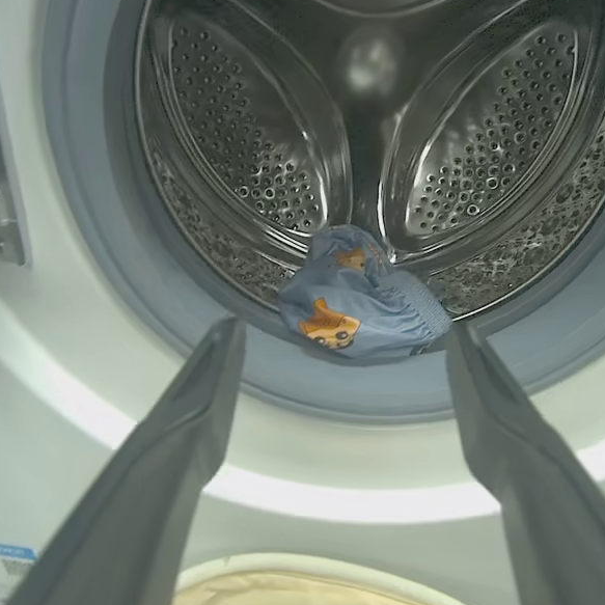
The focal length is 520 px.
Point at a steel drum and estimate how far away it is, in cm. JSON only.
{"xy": [370, 94], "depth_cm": 58.4}
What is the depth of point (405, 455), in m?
0.358
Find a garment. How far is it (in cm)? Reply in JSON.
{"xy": [356, 298], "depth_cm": 37.0}
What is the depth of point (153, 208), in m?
0.298
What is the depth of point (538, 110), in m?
0.592
